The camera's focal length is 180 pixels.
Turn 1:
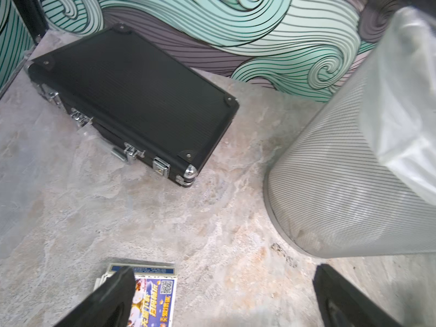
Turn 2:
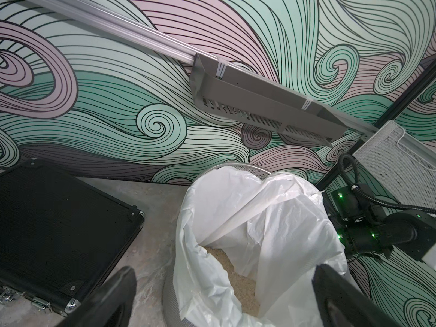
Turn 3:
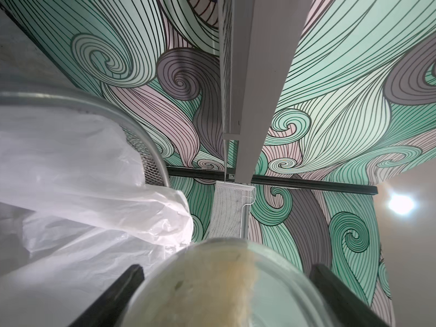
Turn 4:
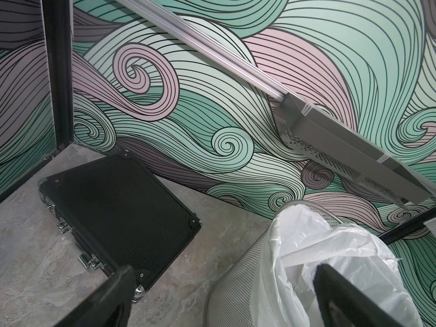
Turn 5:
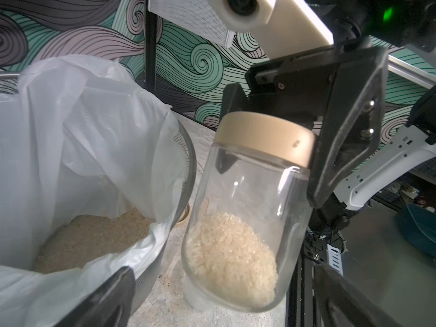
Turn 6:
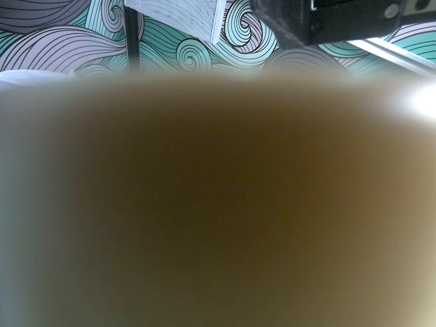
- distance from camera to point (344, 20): 12.8 cm
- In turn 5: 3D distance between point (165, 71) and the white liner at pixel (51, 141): 63.1 cm
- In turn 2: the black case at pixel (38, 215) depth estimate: 37.2 cm
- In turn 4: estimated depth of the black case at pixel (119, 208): 41.1 cm
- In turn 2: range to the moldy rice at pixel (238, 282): 44.1 cm
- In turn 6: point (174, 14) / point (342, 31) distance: 53.8 cm
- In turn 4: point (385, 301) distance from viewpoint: 28.8 cm
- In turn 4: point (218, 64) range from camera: 43.6 cm
